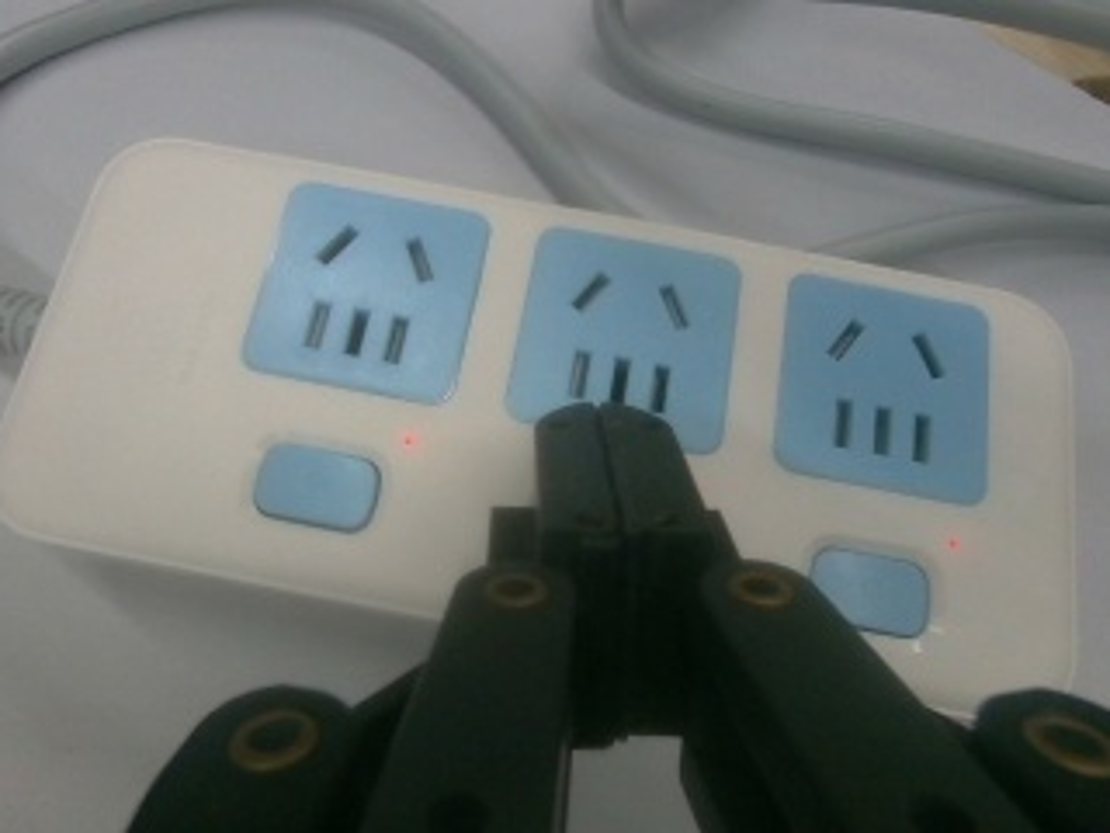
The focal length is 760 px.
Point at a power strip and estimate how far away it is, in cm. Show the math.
Position in the image: (324, 324)
Edges: (43, 330), (1070, 517)
Size in the image = √((1070 - 43)² + (517 - 330)²) = 1044 px
True size ≈ 16.3 cm
Depth = focal length × true size / size in the image = 760 × 16.3 / 1044 = 11.9 cm
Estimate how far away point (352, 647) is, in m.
0.134
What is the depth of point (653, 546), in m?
0.076
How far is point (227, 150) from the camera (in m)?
0.127
